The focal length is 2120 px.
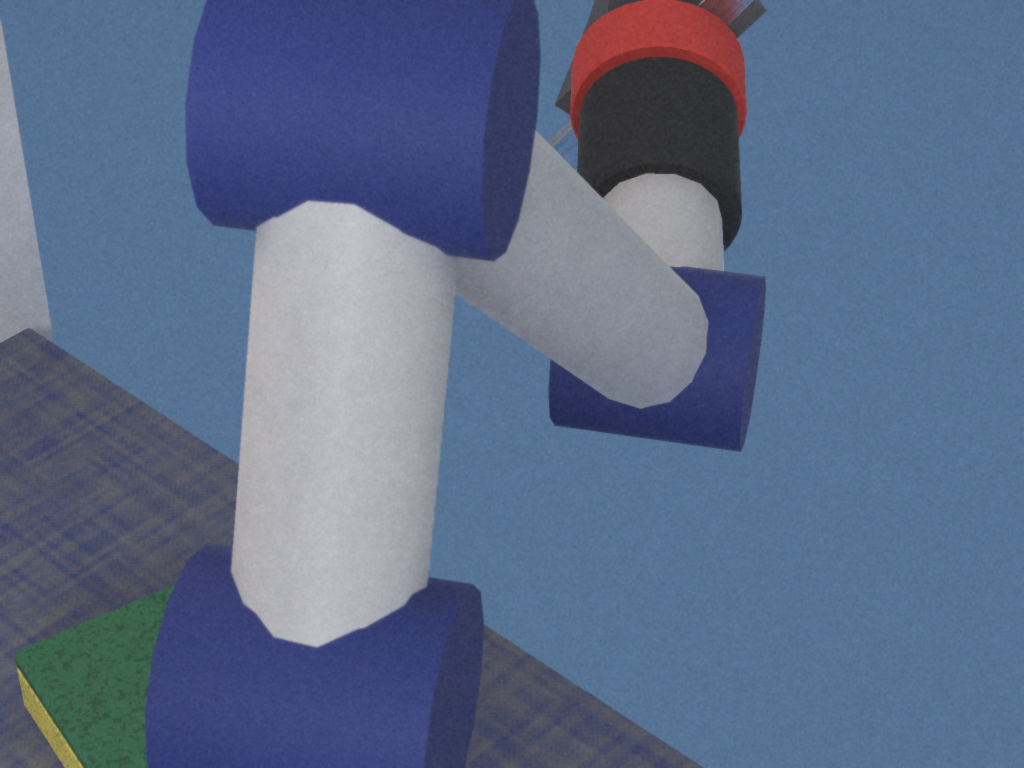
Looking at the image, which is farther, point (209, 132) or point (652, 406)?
point (652, 406)

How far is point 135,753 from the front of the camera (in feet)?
2.35

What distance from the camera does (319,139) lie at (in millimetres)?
469

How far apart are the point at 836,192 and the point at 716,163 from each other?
6.291ft

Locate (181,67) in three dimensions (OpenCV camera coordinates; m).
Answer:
(-0.457, -0.438, 2.929)

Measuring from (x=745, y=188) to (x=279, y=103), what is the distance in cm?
225.3

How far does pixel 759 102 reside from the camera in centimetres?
285.6

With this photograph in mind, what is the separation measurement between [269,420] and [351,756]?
0.08 meters

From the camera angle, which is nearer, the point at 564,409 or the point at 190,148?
the point at 190,148

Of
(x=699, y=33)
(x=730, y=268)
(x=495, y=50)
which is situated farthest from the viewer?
(x=730, y=268)

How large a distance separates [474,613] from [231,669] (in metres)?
0.07

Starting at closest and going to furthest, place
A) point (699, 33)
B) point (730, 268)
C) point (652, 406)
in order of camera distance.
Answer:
1. point (652, 406)
2. point (699, 33)
3. point (730, 268)

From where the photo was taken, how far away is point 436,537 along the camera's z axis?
7.106 feet

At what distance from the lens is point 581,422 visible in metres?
0.76

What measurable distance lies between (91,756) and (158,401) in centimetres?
165.1

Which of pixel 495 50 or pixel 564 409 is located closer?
pixel 495 50

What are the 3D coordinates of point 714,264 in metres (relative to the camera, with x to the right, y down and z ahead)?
(0.074, -0.044, 0.776)

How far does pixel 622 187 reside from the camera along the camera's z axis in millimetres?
797

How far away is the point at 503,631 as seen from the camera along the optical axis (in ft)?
6.75

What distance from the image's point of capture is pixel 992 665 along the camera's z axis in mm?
2023

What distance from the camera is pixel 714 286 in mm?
743

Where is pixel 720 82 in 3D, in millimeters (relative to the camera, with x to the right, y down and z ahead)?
(82, -119, 835)
